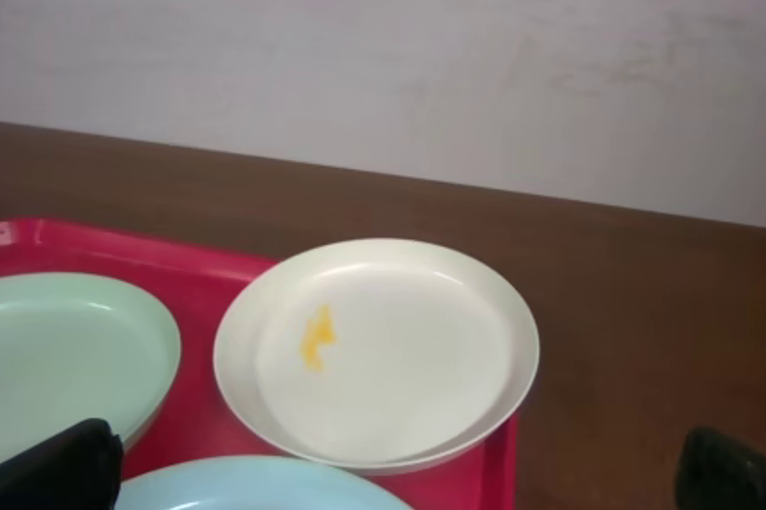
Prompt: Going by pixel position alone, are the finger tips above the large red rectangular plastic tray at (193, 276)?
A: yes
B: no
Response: B

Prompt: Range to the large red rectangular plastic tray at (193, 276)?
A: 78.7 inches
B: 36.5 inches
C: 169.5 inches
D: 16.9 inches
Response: D

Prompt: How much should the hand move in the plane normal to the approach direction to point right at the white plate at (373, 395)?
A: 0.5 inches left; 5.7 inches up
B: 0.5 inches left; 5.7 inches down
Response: B

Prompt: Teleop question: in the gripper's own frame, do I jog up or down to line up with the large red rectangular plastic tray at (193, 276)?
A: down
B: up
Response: A

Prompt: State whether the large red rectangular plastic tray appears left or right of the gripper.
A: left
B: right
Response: A

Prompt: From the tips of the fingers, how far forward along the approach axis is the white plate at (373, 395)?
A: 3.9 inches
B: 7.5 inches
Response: B

